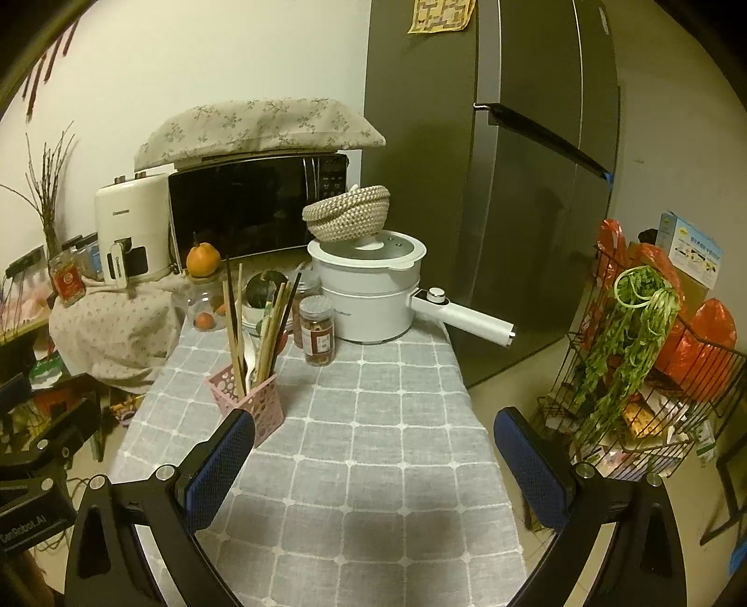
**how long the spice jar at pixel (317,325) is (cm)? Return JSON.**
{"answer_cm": 12.7}

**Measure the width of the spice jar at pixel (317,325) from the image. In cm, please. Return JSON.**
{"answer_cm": 5.6}

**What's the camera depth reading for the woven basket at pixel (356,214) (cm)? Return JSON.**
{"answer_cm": 47.5}

